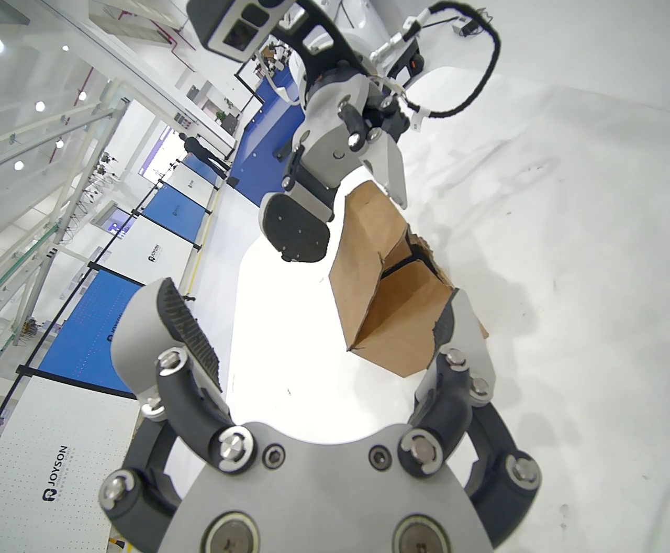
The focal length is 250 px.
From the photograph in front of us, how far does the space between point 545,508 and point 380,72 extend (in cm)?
33.3

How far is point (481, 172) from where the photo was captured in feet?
0.881

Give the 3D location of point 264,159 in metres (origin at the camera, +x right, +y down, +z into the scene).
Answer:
(-0.148, -0.297, 0.594)

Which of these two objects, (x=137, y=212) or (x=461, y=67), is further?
(x=137, y=212)

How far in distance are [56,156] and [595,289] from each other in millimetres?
8412

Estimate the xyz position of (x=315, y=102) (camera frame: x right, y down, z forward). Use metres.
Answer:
(-0.008, -0.137, 0.186)

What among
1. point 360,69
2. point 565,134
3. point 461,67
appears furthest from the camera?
point 461,67

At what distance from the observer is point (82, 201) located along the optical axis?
5307mm

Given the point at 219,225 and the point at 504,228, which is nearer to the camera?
the point at 504,228

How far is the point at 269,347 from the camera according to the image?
386 mm

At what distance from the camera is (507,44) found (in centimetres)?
141.7

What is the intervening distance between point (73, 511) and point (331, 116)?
2.943 m

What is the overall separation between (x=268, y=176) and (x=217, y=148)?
765.8 cm

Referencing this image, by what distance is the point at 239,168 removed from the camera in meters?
0.607

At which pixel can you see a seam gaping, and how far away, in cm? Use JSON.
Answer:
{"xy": [402, 261], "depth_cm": 14.5}

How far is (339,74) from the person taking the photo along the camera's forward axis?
18.8 cm

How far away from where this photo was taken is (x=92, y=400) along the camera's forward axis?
2104 mm

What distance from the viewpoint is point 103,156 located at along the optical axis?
5602 mm
